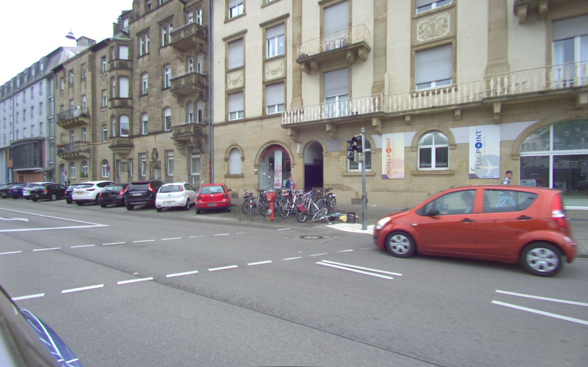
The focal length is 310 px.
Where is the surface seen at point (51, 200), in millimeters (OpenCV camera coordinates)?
(-20543, 1535, 26415)

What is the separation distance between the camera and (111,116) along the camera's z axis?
2947cm

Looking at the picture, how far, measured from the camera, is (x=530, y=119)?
12.1 m

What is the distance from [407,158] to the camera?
14776mm

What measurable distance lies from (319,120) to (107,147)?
2594cm

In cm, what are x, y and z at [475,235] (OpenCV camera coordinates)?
(348, 96, 570)

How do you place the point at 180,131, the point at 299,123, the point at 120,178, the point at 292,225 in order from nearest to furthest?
the point at 292,225 < the point at 299,123 < the point at 180,131 < the point at 120,178

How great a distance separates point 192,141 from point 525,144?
1962 cm

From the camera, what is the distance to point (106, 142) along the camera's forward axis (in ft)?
105

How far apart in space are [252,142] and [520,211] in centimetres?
1665

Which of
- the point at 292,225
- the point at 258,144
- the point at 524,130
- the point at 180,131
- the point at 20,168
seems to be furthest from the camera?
the point at 20,168

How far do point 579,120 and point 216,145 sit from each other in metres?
19.6

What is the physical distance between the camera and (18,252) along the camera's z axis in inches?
273

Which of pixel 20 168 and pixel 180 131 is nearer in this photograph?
pixel 180 131

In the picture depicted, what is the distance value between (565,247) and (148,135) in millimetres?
28914

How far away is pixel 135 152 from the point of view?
28.9 meters

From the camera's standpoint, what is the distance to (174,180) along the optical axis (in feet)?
83.5

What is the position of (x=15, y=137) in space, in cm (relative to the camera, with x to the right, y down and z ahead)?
(-4501, -720, 5016)

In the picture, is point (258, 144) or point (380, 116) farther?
point (258, 144)

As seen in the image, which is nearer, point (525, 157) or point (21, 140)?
point (525, 157)

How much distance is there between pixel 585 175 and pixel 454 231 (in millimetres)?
17121

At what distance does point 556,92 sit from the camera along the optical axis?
11.0 metres

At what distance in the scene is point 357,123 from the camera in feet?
53.1
